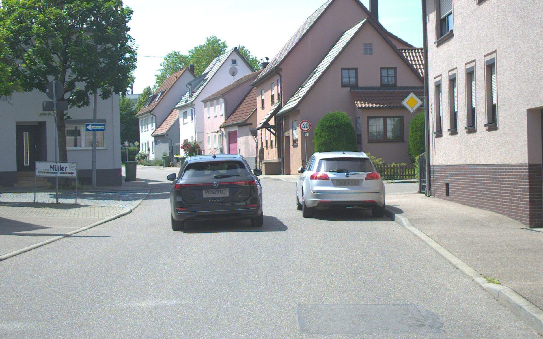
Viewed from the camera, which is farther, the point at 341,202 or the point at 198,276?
the point at 341,202

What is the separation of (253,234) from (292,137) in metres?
38.4

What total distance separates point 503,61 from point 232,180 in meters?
6.21

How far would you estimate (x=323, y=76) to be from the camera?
165 ft

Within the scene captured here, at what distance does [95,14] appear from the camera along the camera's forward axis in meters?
36.2

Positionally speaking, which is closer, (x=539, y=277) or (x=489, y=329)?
(x=489, y=329)

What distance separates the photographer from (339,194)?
20781 mm

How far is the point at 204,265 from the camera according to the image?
1270 centimetres

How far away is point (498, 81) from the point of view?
2038cm

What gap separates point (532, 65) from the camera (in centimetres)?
1780

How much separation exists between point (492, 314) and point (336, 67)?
42218mm

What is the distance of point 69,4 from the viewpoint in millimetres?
36556

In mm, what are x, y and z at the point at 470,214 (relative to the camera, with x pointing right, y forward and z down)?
(4046, 19555, 965)

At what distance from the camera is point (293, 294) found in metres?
10.2

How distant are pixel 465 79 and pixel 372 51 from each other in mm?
27929

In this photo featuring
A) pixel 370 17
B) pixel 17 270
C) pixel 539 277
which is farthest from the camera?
pixel 370 17

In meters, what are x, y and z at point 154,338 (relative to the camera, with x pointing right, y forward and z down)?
(-0.93, 7.83, 1.39)

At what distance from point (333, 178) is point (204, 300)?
11.2 metres

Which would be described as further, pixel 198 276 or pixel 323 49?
pixel 323 49

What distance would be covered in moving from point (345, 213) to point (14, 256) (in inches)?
363

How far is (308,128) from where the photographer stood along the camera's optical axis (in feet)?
165

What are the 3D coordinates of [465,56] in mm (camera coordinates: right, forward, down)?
(4692, 23181, -2594)

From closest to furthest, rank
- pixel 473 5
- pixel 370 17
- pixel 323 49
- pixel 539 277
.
pixel 539 277 < pixel 473 5 < pixel 370 17 < pixel 323 49
